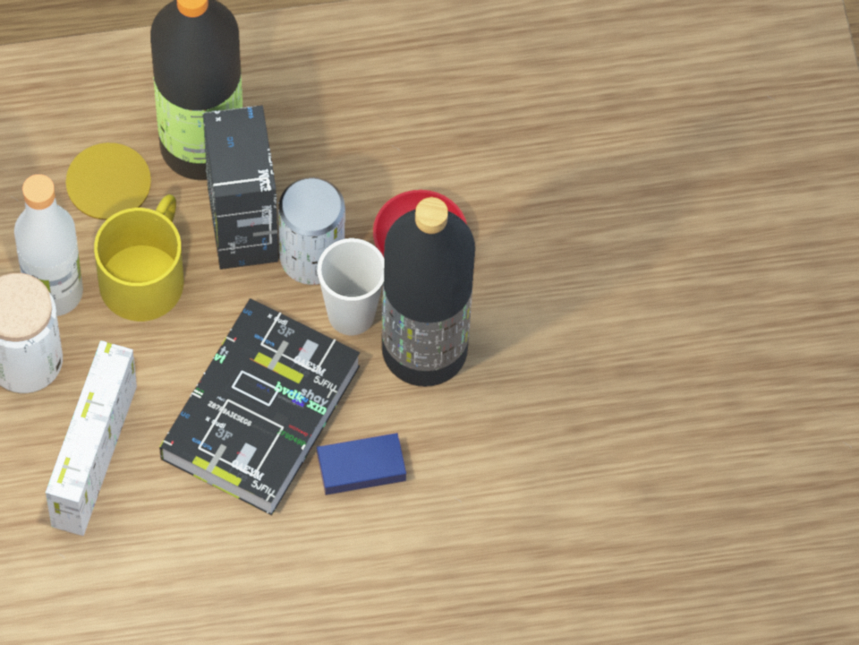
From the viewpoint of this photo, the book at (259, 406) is 3.95 meters away.
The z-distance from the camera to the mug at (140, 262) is 4.04 meters.
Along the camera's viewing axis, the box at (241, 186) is 3.90 meters out.
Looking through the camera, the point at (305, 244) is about 3.95 meters away.
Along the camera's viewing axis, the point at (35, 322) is 3.87 meters out.
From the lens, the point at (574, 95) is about 4.14 meters away.
